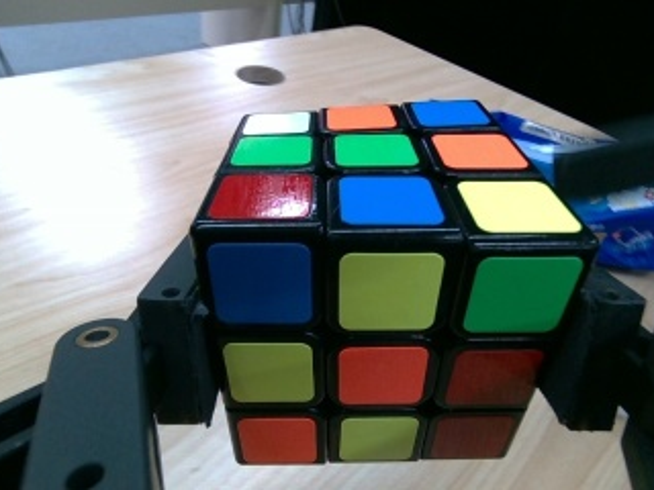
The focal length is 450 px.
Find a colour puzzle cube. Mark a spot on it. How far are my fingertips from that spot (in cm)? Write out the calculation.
Where the fingertips would meet: pixel (359, 252), depth ≈ 11.2 cm
Colour puzzle cube: pixel (395, 250), depth ≈ 6.3 cm
Ahead = object depth − fingertip depth = 6.3 − 11.2 = -4.9 cm
Right of the fingertips ≈ 0.1 cm
Down from the fingertips ≈ -0.1 cm
Distance = √(ahead² + right² + down²) = √((-4.9)² + 0.1² + (-0.1)²) = 4.9 cm
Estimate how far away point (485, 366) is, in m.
0.07
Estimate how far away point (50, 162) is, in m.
0.29
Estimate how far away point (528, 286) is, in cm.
6.6
